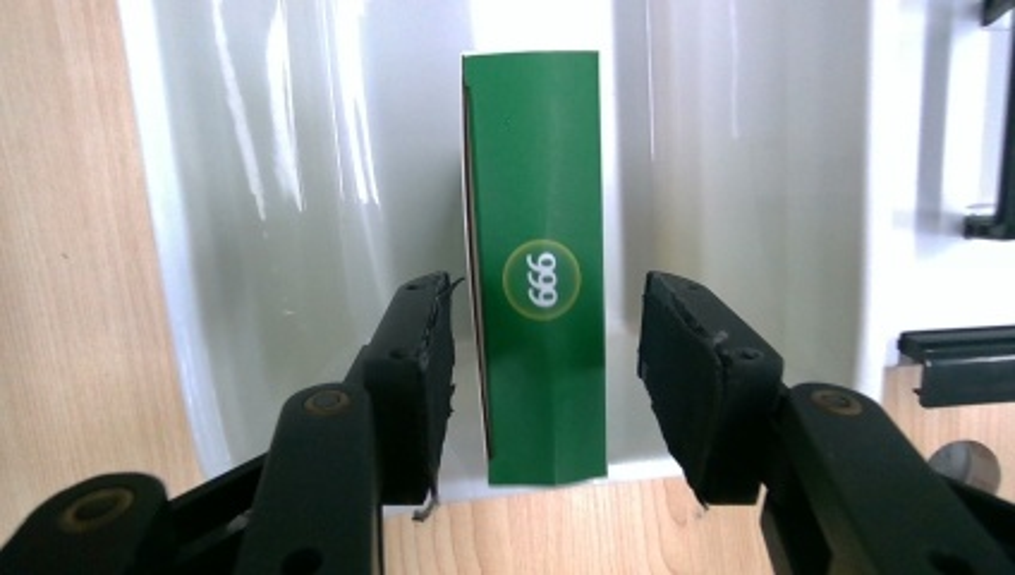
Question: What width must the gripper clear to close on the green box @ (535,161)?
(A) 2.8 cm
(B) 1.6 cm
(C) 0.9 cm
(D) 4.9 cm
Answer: A

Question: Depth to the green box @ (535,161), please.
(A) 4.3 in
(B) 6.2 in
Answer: A

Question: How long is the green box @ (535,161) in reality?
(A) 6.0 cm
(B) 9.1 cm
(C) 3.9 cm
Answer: B

